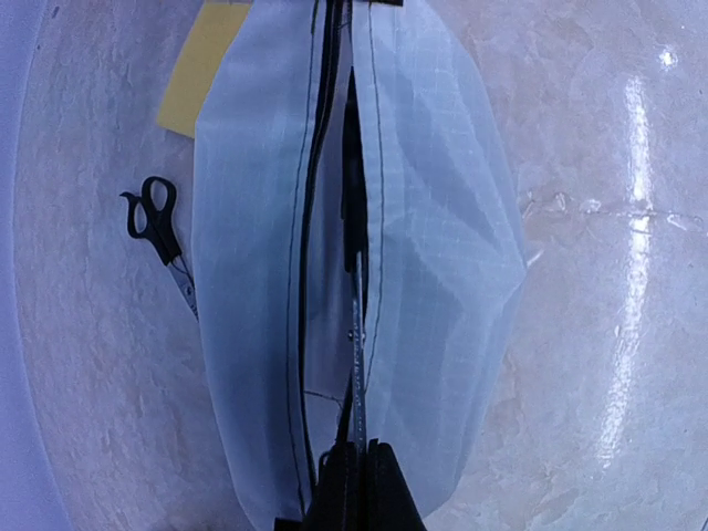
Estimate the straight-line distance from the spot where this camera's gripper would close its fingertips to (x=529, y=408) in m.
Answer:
0.118

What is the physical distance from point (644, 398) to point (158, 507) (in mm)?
397

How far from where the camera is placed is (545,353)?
0.553ft

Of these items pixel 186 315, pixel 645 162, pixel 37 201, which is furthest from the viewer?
pixel 37 201

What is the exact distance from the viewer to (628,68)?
141mm

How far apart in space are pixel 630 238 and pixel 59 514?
2.586ft

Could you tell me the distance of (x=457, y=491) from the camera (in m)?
0.188

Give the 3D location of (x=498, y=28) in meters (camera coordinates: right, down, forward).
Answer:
(0.072, -0.120, 0.162)

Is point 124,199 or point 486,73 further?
point 124,199

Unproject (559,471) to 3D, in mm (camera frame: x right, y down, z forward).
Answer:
(108, 109, 168)

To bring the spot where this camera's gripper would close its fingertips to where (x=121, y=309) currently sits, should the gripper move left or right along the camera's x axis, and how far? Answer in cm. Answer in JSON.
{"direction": "left", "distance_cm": 18.9}

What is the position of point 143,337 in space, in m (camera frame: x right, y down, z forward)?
(-0.163, 0.055, 0.267)

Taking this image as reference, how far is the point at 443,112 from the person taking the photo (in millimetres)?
108

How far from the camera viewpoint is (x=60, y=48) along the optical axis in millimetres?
308

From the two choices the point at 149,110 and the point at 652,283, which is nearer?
the point at 652,283

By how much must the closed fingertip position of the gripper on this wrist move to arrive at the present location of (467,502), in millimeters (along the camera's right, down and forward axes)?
(62, 83, 93)

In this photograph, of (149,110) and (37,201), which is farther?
(37,201)

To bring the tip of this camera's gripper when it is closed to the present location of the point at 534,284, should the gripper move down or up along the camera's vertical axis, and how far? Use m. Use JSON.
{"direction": "up", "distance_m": 0.042}

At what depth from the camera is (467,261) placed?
0.114 metres

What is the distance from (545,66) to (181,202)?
0.229 metres

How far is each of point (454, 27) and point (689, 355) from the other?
20.5 cm

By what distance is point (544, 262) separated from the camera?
6.54 inches

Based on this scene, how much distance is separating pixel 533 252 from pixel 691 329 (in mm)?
95

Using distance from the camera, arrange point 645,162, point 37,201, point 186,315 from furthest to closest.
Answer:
point 37,201, point 186,315, point 645,162

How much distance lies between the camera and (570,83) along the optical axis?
0.503ft

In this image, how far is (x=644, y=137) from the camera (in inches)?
5.61

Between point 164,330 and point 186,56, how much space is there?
0.606 ft
